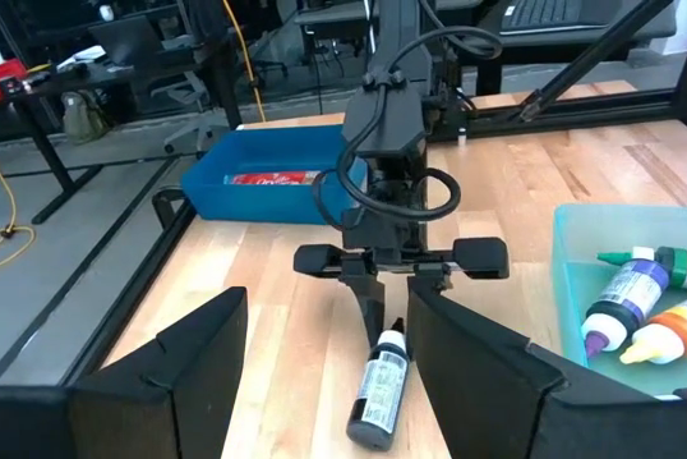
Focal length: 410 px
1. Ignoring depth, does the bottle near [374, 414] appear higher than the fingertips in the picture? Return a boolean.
False
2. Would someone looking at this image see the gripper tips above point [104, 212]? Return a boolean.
False
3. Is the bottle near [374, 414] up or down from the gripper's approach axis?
Down
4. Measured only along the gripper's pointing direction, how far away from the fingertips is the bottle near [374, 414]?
15.0 centimetres
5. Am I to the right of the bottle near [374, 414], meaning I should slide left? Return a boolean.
False
